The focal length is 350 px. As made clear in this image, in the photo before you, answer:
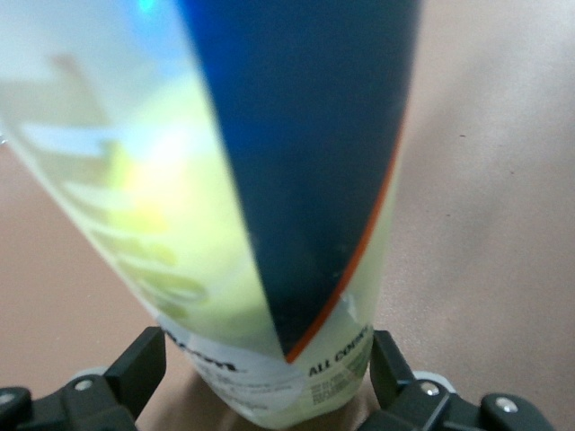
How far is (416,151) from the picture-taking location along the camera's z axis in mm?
262

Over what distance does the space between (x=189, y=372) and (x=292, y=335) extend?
0.109 m

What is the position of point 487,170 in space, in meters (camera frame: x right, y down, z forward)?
(0.137, -0.034, 0.241)

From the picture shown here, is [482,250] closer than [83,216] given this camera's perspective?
No

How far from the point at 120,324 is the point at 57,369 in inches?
1.36

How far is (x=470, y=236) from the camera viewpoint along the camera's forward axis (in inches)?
8.06

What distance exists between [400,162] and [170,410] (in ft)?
0.693

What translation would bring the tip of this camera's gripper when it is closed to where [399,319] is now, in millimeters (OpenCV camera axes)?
(65, -12, 11)

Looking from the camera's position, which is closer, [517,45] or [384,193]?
[384,193]

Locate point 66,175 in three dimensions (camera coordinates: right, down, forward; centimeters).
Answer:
(-4.0, -0.8, 6.2)

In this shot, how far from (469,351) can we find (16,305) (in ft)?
0.810

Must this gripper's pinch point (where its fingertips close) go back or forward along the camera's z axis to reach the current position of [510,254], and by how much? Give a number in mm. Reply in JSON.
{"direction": "forward", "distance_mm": 29}

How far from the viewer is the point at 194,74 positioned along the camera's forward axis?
2.15 inches

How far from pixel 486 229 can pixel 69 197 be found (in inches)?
8.40

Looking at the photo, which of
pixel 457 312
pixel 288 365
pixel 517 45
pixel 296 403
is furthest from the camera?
pixel 517 45

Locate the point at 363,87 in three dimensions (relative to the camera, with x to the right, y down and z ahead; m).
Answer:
(0.014, -0.025, 0.065)

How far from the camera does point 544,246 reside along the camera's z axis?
195mm

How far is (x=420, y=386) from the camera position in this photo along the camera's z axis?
106 mm

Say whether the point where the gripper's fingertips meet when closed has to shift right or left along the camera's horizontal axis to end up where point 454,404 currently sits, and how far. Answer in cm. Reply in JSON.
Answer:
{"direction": "right", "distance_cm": 5.8}

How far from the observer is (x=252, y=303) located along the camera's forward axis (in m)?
0.072

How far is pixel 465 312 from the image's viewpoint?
0.570 feet

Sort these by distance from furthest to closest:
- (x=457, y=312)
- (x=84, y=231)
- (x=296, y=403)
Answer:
(x=84, y=231) > (x=457, y=312) > (x=296, y=403)

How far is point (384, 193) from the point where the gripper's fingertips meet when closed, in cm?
10.9

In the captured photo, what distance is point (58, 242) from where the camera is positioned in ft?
0.762

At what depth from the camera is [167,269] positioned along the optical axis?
67 millimetres

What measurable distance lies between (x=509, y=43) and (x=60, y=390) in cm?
46.6

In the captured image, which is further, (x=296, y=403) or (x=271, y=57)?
(x=296, y=403)
